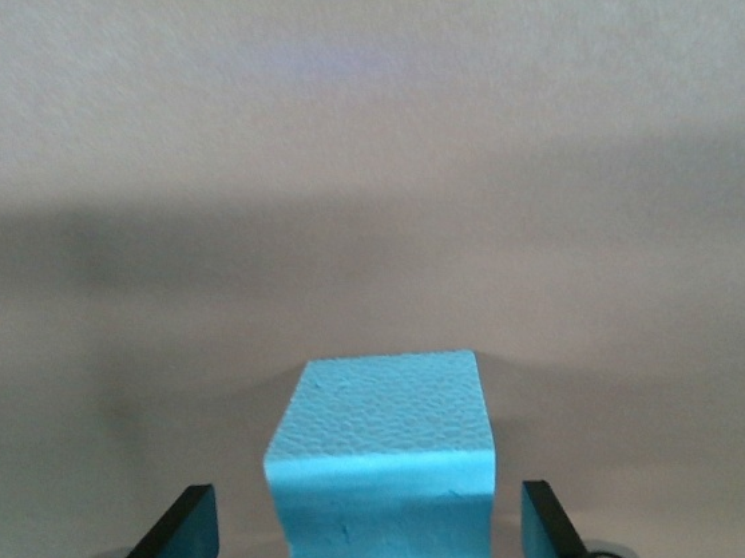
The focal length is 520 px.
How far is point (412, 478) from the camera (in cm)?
12.4
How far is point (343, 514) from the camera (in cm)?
12.8
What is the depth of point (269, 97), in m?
0.154
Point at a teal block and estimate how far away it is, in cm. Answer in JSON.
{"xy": [383, 491], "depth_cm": 12.5}
